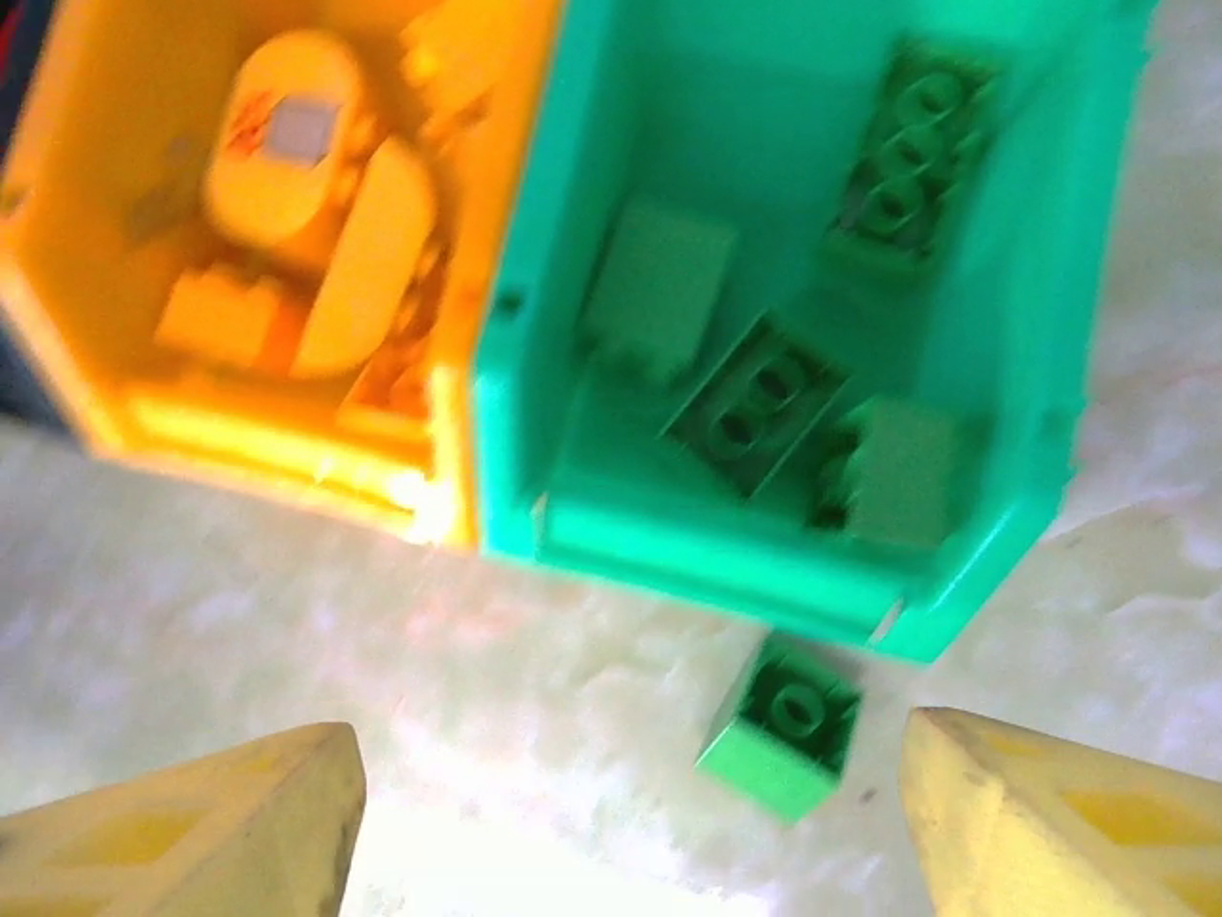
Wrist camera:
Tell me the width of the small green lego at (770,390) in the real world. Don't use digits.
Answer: three centimetres
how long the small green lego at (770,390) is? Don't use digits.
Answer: four centimetres
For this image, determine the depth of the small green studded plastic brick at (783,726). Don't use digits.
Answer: twenty centimetres
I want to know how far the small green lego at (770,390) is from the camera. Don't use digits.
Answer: twenty-one centimetres
